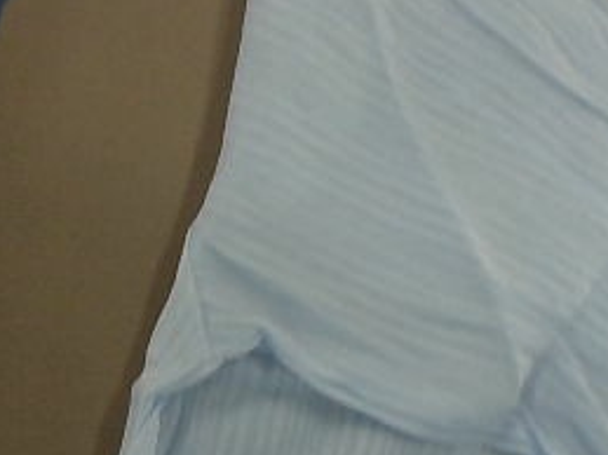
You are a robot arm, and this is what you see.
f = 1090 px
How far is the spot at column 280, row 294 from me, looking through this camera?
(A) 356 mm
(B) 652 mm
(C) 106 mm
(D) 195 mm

A

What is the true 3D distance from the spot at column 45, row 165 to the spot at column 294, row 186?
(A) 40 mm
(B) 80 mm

B

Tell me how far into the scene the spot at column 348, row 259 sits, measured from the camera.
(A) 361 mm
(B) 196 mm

A

